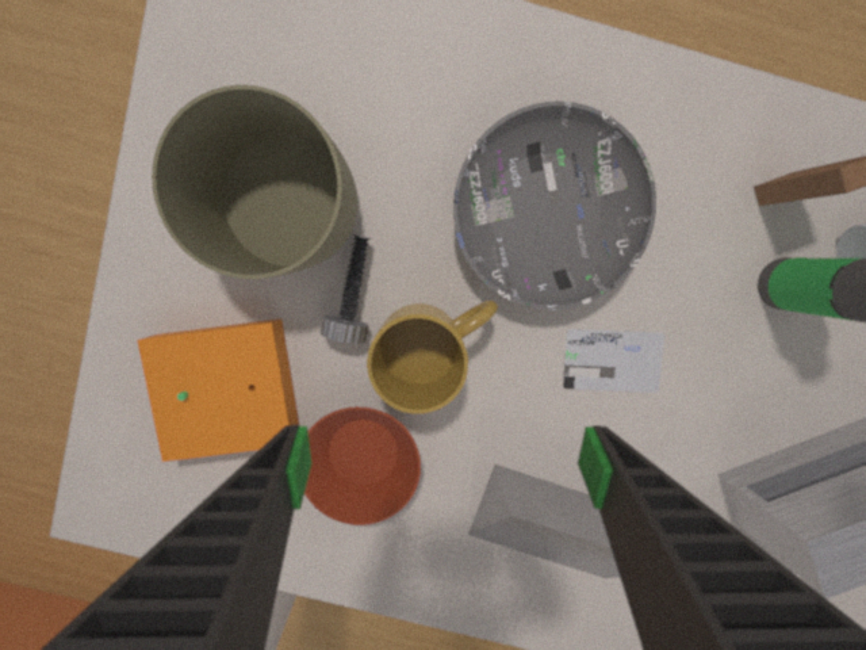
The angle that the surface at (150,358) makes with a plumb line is 90°.
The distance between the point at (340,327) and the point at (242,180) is 5.9 inches.
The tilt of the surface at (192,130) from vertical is 0°.
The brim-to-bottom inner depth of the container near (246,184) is 4.0 inches.
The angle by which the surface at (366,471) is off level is 0°.
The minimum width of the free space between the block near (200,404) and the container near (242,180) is 1.6 inches.
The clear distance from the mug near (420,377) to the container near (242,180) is 2.6 inches.
